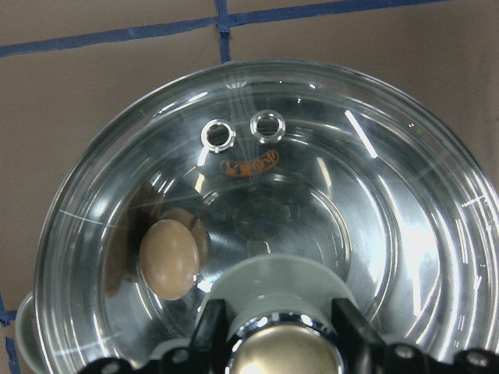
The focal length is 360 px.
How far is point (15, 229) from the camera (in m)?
0.329
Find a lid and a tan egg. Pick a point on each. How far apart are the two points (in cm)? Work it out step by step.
Lid: pixel (310, 160), depth ≈ 25.5 cm
Tan egg: pixel (168, 257), depth ≈ 25.3 cm
Difference across the image ≈ 12.0 cm
Depth difference = 25.5 - 25.3 = 0.2 cm
Distance = sqrt(difference across the image^2 + depth difference^2) = sqrt(12.0^2 + 0.2^2) = 12.0 cm
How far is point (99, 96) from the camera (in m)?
0.314
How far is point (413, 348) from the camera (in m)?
0.110
